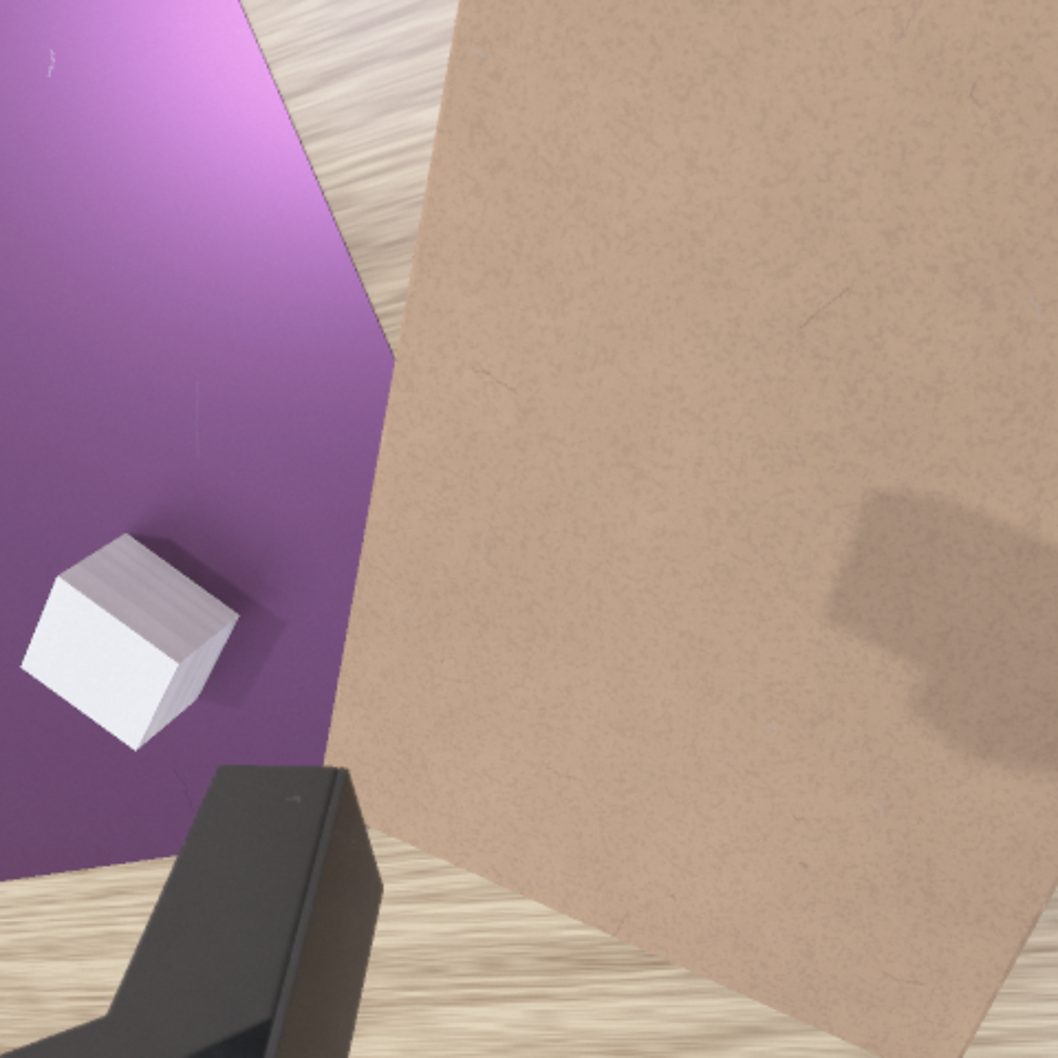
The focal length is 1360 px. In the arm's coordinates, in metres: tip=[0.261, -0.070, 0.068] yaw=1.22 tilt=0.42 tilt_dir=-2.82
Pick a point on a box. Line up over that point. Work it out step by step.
Box: pixel (856, 446)
Where the gripper would land: (921, 578)
Error right in the picture ≈ -0.009 m
Error up in the picture ≈ 0.015 m
Picture right, in the arm's axes = (cos(yaw), sin(yaw)) = (cos(1.22), sin(1.22)) = (0.344, 0.939)
Picture up, in the arm's axes = (-sin(yaw), cos(yaw)) = (-0.939, 0.344)
Move = error right · picture right + error up · picture up = -0.009 · (0.344, 0.939) + 0.015 · (-0.939, 0.344) = (-0.017, -0.003) m
Goal = tip + move = (0.261, -0.070) + (-0.017, -0.003) = (0.244, -0.073) m
Length of the move = √((-0.017)² + (-0.003)²) = 0.017 m
Lined up to begin with (within 0.02 m)? 0.017 < 0.02, so yes
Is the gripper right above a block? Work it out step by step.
Block: pixel (128, 640)
Where the gripper would land: (921, 578)
Error right in the picture ≈ -0.134 m
Error up in the picture ≈ -0.042 m
Picture right, in the arm's axes = (cos(yaw), sin(yaw)) = (cos(1.22), sin(1.22)) = (0.344, 0.939)
Picture up, in the arm's axes = (-sin(yaw), cos(yaw)) = (-0.939, 0.344)
Move = error right · picture right + error up · picture up = -0.134 · (0.344, 0.939) + (-0.042) · (-0.939, 0.344) = (-0.007, -0.140) m
Goal = tip + move = (0.261, -0.070) + (-0.007, -0.140) = (0.254, -0.210) m
Length of the move = √((-0.007)² + (-0.140)²) = 0.140 m
Lined up (within 0.02 m)? 0.140 ≥ 0.02, so no
